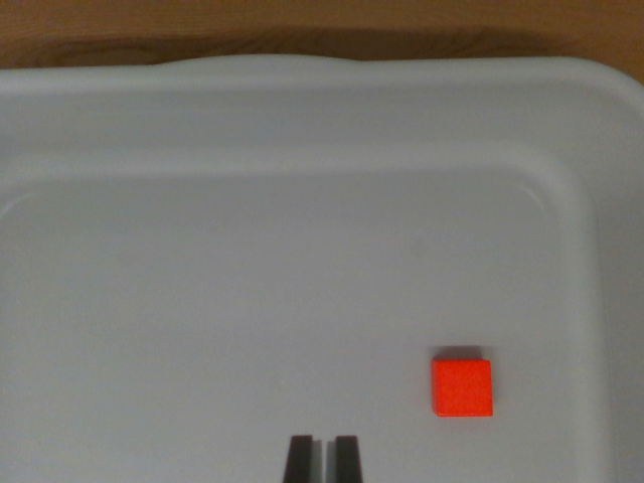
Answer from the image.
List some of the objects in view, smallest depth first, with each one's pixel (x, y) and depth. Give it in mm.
- red cube: [460, 387], 496 mm
- gray plastic tray: [206, 266], 519 mm

